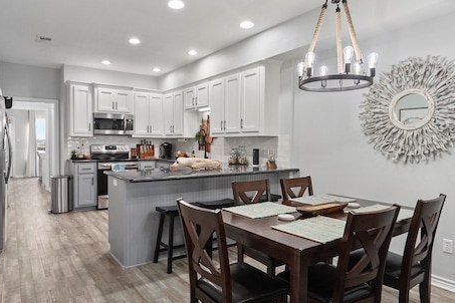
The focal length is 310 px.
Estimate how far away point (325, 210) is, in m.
2.232
